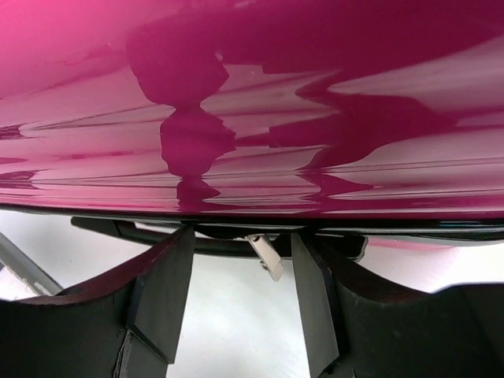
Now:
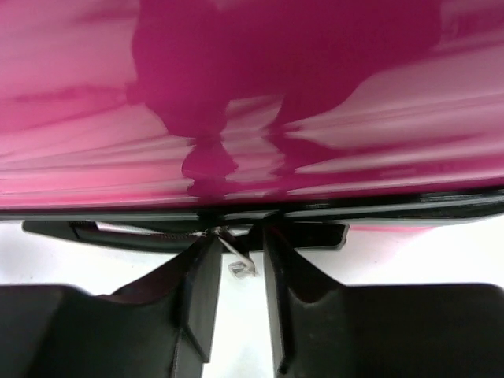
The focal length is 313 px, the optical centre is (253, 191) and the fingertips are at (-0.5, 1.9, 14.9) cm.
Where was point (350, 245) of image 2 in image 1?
[369, 258]
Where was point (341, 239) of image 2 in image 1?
[360, 251]
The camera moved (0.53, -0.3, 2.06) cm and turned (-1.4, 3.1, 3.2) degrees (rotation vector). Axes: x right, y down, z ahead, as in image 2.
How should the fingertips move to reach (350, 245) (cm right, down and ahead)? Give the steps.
Same point in image 1: (369, 258)
Lens distortion: too large to triangulate
Depth ≈ 21.6 cm
Right of the camera = (x - centre x) · depth / focal length = (350 - 253) · 21.6 / 313 = 6.7 cm
Down from the camera = (y - centre y) · depth / focal length = (245 - 191) · 21.6 / 313 = 3.7 cm
Offset = (right, down, depth) - fingertips = (6.7, 3.7, 21.6) - (-0.5, 1.9, 14.9) = (7.2, 1.8, 6.7) cm
Is that point where the fingertips would close? no
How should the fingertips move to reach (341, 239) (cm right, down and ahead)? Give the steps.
Same point in image 1: (360, 251)
Lens distortion: small
With the camera's turn undone = (360, 251) rotated by (1.4, -3.1, -3.2) degrees = (344, 237)
Disparity in x = 344 - 341 = 3 px, too small to triangulate
Depth ≈ 14.8 cm
Right of the camera = (x - centre x) · depth / focal length = (341 - 253) · 14.8 / 313 = 4.2 cm
Down from the camera = (y - centre y) · depth / focal length = (239 - 191) · 14.8 / 313 = 2.3 cm
Offset = (right, down, depth) - fingertips = (4.2, 2.3, 14.8) - (-0.5, 1.9, 14.9) = (4.7, 0.4, -0.1) cm
Is that point where the fingertips would close? maybe
